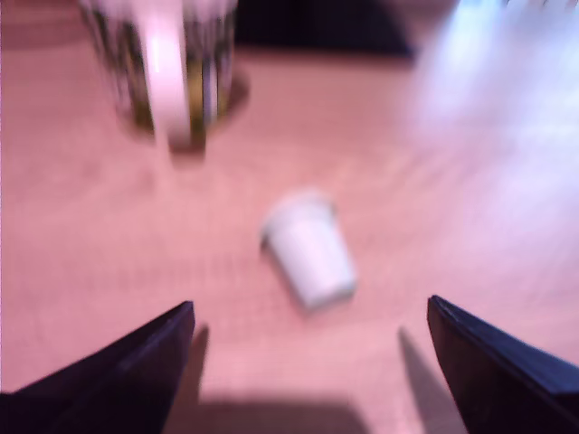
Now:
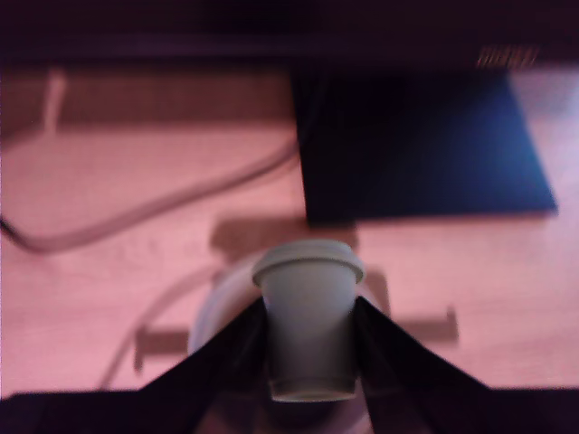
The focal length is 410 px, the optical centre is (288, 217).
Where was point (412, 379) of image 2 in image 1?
on the gripper
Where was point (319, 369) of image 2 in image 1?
moved
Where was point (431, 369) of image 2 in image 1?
on the gripper
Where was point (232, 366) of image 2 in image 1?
on the gripper
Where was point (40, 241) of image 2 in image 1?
out of view
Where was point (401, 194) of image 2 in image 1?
[295, 28]
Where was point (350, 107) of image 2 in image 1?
out of view
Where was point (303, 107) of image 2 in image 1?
out of view
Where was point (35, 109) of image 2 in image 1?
out of view
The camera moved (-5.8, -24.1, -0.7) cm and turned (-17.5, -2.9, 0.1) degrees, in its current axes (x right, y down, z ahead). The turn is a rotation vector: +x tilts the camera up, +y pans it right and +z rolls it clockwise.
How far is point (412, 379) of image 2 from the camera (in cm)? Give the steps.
Match in image 1: it moves with the camera, so can't triangulate
Depth: about 8.3 cm
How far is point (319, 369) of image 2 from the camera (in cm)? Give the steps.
Match in image 1: it moved, so can't triangulate
Depth: about 10.8 cm
